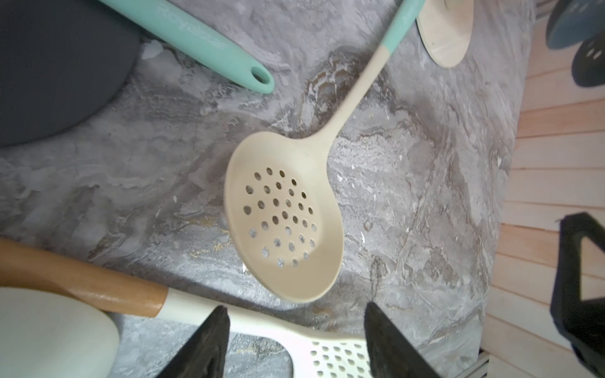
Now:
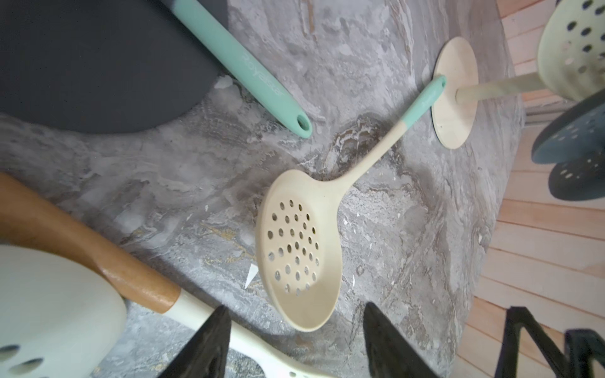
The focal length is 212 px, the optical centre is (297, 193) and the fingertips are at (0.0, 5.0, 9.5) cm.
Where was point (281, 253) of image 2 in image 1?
[265, 227]
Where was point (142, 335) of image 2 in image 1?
[144, 341]
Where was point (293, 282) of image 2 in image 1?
[286, 254]
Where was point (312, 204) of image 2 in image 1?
[296, 167]
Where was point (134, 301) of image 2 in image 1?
[120, 313]
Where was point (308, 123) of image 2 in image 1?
[267, 74]
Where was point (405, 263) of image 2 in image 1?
[417, 207]
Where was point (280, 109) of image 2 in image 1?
[226, 64]
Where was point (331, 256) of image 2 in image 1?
[328, 218]
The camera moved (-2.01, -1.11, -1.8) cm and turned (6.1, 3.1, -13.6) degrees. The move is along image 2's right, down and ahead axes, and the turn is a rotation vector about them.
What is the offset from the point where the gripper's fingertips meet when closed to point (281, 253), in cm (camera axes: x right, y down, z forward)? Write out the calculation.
Same point in image 1: (265, 227)
Lens distortion: small
Without the rotation = (265, 227) rotated by (-6.1, -3.1, 13.6) degrees = (242, 241)
Parallax in x = 242 - 281 = -39 px
Pixels from centre = 242 - 297 = -55 px
Depth = (focal length * move right - pixels from centre * move ahead) / parallax = (212 * (-2.01) - (-55) * (-1.8)) / (-39) = (-426.12 - 99) / (-39) = -525.12 / (-39) = 13.5 cm
Right of the camera ~ -1.0 cm
Down from the camera ~ 3.6 cm
Offset = (right, down, depth) - fingertips = (-1.0, 3.6, 13.5) - (0.0, 5.0, 9.5) = (-1.0, -1.4, 4.0) cm
Would the fingertips close on that exact spot? no
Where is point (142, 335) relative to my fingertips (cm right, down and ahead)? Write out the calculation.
Same point in image 1: (144, 341)
Lens distortion: small
Without the rotation = (144, 341) rotated by (-6.1, -3.1, 13.6) degrees = (75, 337)
Parallax in x = 75 - 142 = -67 px
Pixels from centre = 75 - 297 = -222 px
Depth = (focal length * move right - pixels from centre * move ahead) / parallax = (212 * (-2.01) - (-222) * (-1.8)) / (-67) = (-426.12 - 399.6) / (-67) = -825.72 / (-67) = 12.3 cm
Right of the camera ~ -9.0 cm
Down from the camera ~ 7.7 cm
Offset = (right, down, depth) - fingertips = (-9.0, 7.7, 12.3) - (0.0, 5.0, 9.5) = (-9.0, 2.7, 2.8) cm
Would the fingertips close on that exact spot? no
